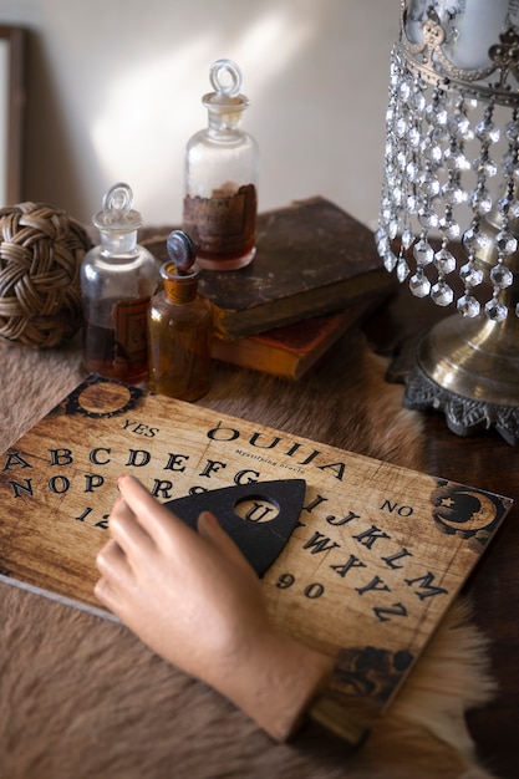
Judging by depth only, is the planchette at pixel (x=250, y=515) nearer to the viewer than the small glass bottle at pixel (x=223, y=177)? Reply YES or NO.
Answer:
YES
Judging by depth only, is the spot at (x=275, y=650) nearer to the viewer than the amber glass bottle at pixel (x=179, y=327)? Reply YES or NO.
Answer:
YES
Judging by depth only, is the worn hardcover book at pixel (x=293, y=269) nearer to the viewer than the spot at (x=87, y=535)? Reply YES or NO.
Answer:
NO
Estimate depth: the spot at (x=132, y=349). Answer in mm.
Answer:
1162 millimeters
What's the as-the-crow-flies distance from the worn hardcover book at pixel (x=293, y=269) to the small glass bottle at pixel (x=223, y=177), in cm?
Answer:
8.8 centimeters
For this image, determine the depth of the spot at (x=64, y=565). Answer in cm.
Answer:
98.6 centimeters
